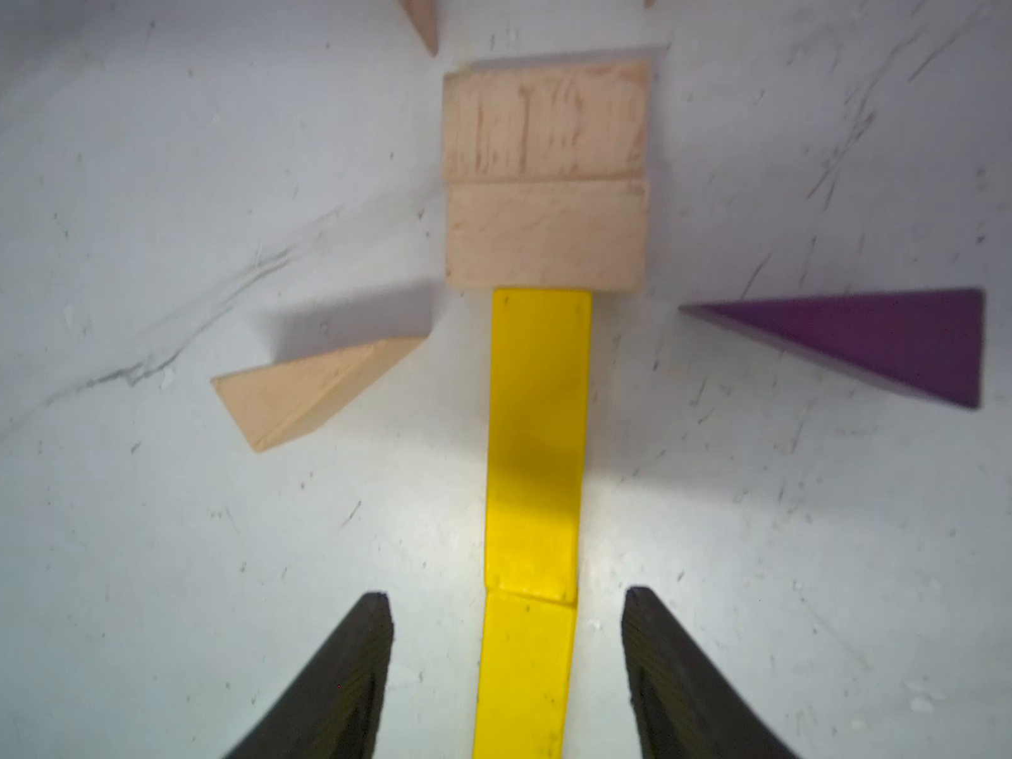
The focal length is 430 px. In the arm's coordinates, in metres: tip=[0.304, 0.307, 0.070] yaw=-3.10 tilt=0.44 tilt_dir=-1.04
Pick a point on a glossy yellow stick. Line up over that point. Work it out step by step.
Glossy yellow stick: pixel (537, 448)
Spot straight below the gripper: (533, 533)
Error right in the image ≈ 0.001 m
Error up in the image ≈ 0.026 m
Image right, in the arm's axes = (cos(yaw), sin(yaw)) = (cos(-3.10), sin(-3.10)) = (-0.999, -0.042)
Image up, in the arm's axes = (-sin(yaw), cos(yaw)) = (0.042, -0.999)
Move = error right · image right + error up · image up = 0.001 · (-0.999, -0.042) + 0.026 · (0.042, -0.999) = (0.000, -0.026) m
Target = tip + move = (0.304, 0.307) + (0.000, -0.026) = (0.304, 0.281) m
Length of the move = √(0.000² + (-0.026)²) = 0.026 m
Lined up already (within 0.02 m)? 0.026 ≥ 0.02, so no
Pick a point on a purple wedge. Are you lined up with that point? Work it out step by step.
Purple wedge: pixel (875, 342)
Spot straight below the gripper: (533, 533)
Error right in the image ≈ 0.081 m
Error up in the image ≈ 0.057 m
Image right, in the arm's axes = (cos(yaw), sin(yaw)) = (cos(-3.10), sin(-3.10)) = (-0.999, -0.042)
Image up, in the arm's axes = (-sin(yaw), cos(yaw)) = (0.042, -0.999)
Move = error right · image right + error up · image up = 0.081 · (-0.999, -0.042) + 0.057 · (0.042, -0.999) = (-0.079, -0.060) m
Target = tip + move = (0.304, 0.307) + (-0.079, -0.060) = (0.225, 0.247) m
Length of the move = √((-0.079)² + (-0.060)²) = 0.099 m
Lined up (within 0.02 m)? 0.099 ≥ 0.02, so no
